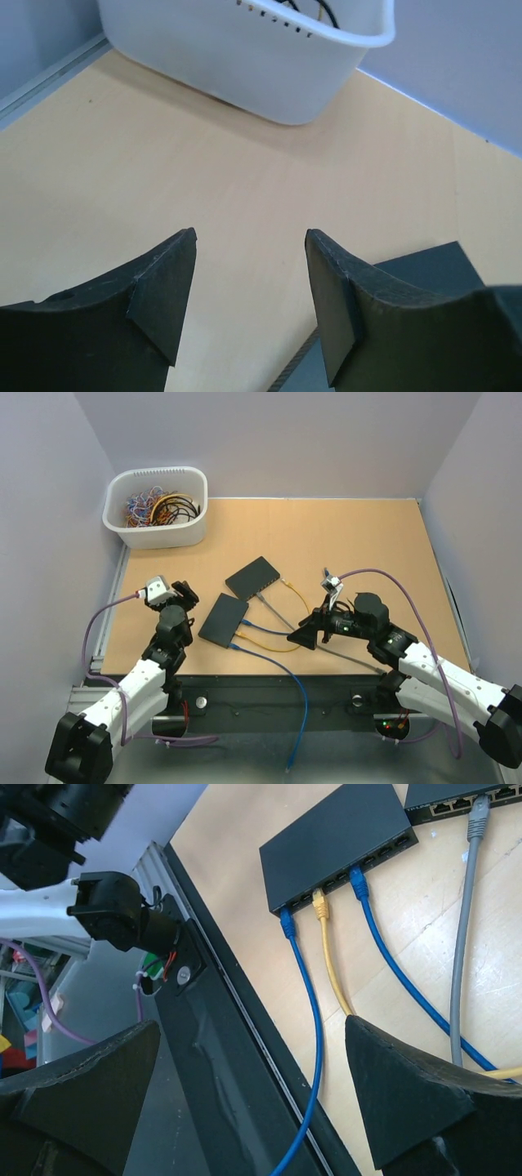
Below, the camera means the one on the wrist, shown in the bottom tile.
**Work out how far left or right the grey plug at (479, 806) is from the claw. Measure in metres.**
right 0.173 m

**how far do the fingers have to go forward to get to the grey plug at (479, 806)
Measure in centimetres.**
17.9 cm

